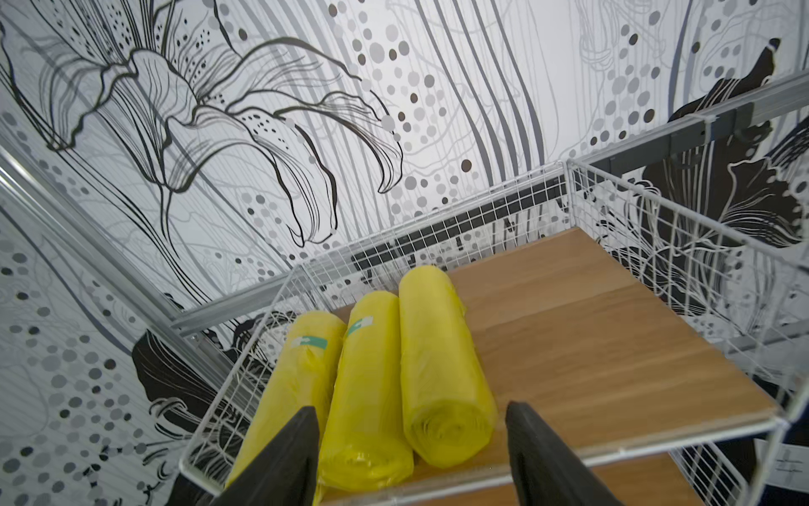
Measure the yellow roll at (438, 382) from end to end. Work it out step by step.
Physical size ≈ 13.2 cm
Edges: (404, 276), (463, 461)
Apparent size = √((463 − 404)² + (461 − 276)²) = 194 px
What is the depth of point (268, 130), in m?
0.361
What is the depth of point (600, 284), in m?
0.227
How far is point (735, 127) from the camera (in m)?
0.330
